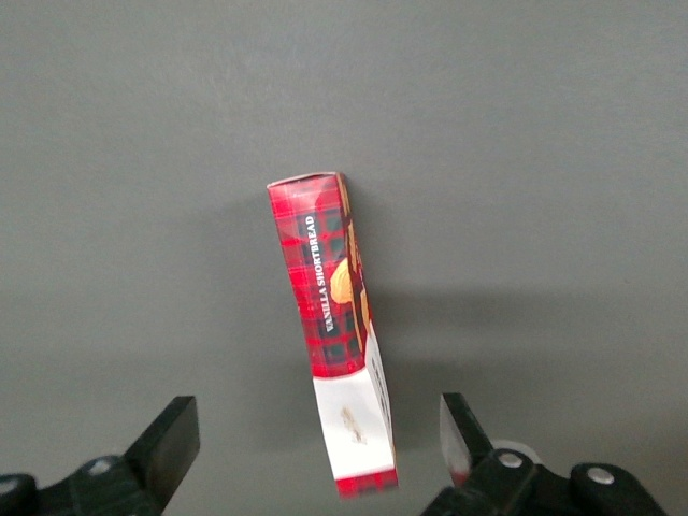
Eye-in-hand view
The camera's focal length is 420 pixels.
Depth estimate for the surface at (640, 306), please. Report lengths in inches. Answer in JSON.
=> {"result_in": 14.0}
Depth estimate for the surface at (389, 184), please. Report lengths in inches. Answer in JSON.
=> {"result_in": 13.3}
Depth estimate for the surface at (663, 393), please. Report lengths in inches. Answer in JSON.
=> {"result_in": 14.6}
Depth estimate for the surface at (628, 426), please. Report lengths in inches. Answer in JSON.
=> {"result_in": 14.9}
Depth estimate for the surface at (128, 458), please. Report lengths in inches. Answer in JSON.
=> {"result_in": 4.4}
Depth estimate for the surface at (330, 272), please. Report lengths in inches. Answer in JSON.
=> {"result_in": 9.8}
